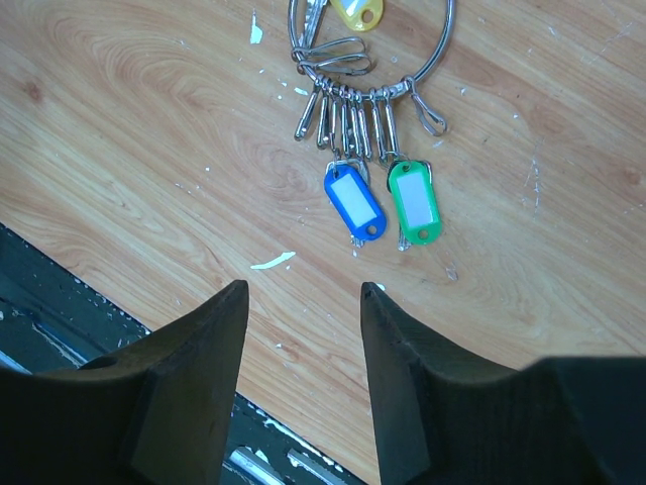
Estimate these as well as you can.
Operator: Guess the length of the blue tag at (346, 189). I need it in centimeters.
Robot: 4.8 cm
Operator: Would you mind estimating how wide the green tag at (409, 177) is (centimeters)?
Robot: 2.2 cm
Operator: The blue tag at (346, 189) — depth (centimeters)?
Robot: 22.9 cm
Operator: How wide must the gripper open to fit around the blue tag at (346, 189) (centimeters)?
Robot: 2.1 cm
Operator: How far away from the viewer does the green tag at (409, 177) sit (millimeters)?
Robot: 219 mm
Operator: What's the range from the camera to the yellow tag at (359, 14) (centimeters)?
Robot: 20.5 cm
